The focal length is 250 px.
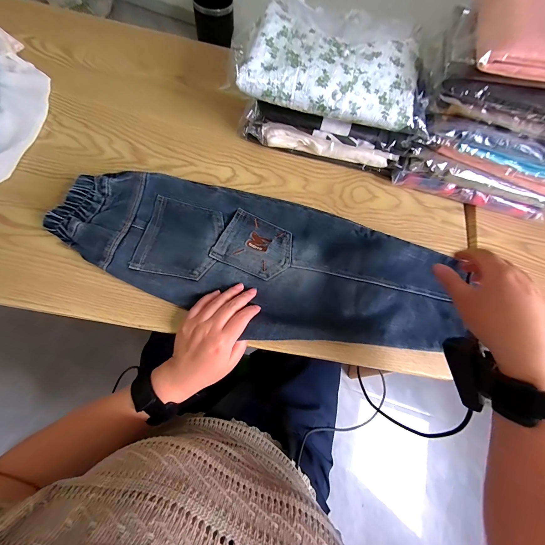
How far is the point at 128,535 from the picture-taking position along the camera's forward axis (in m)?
0.16

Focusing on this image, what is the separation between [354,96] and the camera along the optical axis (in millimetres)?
325

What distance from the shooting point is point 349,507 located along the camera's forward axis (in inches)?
34.72

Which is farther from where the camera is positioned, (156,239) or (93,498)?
(156,239)

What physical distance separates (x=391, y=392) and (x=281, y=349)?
0.96 metres

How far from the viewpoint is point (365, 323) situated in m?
0.35

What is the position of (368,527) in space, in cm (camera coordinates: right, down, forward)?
(34.1, 91.0, 88.2)

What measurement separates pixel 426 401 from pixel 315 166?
3.336ft

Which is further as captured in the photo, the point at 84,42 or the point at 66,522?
the point at 84,42

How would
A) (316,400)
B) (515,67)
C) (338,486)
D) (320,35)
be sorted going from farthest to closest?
(338,486) → (316,400) → (320,35) → (515,67)

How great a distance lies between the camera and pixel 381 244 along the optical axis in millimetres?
386

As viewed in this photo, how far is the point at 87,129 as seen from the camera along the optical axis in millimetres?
416

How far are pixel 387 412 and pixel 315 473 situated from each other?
79.5 centimetres

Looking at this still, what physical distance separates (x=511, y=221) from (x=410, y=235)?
0.20 meters

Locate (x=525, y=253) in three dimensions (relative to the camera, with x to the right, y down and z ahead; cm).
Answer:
(43.4, -3.3, 42.5)

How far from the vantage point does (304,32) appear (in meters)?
0.34

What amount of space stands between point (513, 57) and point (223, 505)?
1.734ft

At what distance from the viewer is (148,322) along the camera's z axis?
0.33 m

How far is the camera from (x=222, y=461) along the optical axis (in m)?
0.25

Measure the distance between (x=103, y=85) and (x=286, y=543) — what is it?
68.5cm

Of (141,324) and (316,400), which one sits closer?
(141,324)

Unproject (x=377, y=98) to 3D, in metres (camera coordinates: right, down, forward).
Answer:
(0.139, -0.230, 0.327)

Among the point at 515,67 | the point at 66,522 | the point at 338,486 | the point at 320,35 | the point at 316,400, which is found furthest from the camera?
the point at 338,486
